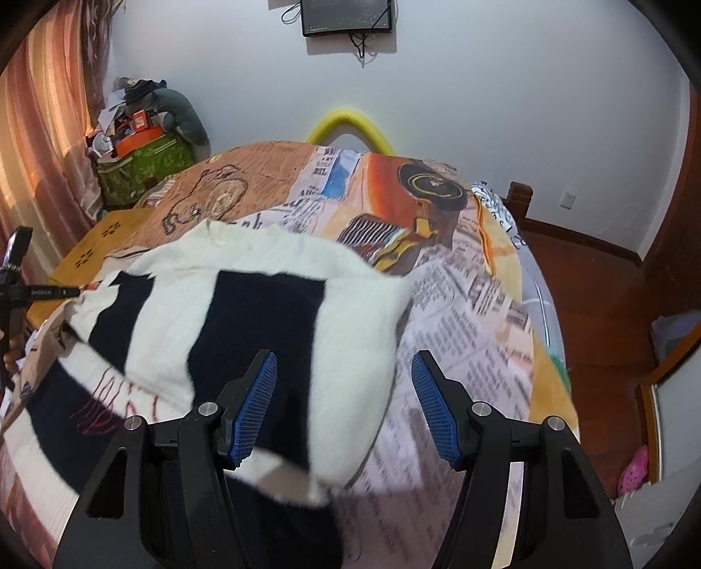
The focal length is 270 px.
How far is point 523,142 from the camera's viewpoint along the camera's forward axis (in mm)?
946

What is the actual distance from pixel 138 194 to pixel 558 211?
2396mm

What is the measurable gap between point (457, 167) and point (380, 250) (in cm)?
119.7

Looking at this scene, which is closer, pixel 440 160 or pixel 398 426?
pixel 398 426

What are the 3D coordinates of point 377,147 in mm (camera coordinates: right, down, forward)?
(170, -699, 1185)

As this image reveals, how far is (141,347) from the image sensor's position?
7.65 inches

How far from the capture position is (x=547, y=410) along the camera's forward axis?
0.143 metres

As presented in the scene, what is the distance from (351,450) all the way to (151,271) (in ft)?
1.228

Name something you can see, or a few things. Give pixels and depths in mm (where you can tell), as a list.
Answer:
- wall screen (345, 17)
- folded sweater (262, 315): 196 mm
- yellow hoop (350, 122)

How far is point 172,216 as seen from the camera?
0.515m

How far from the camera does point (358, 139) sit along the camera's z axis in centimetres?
119.1

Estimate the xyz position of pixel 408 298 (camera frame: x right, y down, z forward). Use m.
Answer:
(0.049, 0.006, 0.198)

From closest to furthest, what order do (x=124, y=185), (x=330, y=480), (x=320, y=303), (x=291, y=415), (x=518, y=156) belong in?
(x=330, y=480)
(x=291, y=415)
(x=320, y=303)
(x=518, y=156)
(x=124, y=185)

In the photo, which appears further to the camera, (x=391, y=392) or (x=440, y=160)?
(x=440, y=160)

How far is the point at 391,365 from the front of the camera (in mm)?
166

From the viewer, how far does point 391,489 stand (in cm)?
13.3

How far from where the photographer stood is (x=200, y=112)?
3.905ft

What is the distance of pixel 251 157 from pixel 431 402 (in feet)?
2.227
